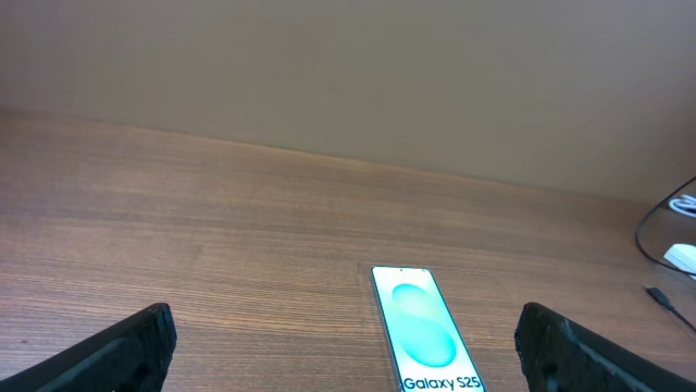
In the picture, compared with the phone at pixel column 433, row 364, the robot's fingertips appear higher.
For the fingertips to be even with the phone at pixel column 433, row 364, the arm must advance 13.3cm.
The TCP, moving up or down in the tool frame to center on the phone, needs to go 18.5cm down.
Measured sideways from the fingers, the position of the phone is 7.2cm to the right.
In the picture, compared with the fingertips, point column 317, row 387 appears lower.
